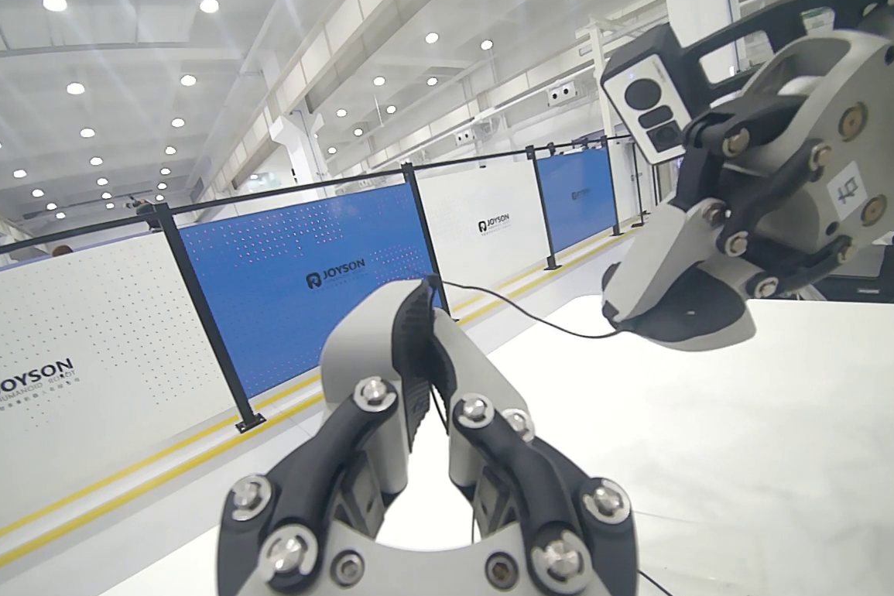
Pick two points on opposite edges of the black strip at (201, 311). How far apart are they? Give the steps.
Physical span ~ 114.9 cm
Edge pixels: (154, 207), (253, 427)
Apparent span = sqrt((253 - 154)**2 + (427 - 207)**2) = 241 px
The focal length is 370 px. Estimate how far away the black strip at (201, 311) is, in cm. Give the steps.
Depth = focal length * physical span / apparent span = 370 * 114.9 / 241 = 176.4 cm
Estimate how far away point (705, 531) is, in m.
0.235
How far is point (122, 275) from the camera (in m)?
1.574
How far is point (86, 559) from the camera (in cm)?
125.0
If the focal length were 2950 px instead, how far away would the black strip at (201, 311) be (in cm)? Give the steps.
Depth = focal length * physical span / apparent span = 2950 * 114.9 / 241 = 1406.5 cm
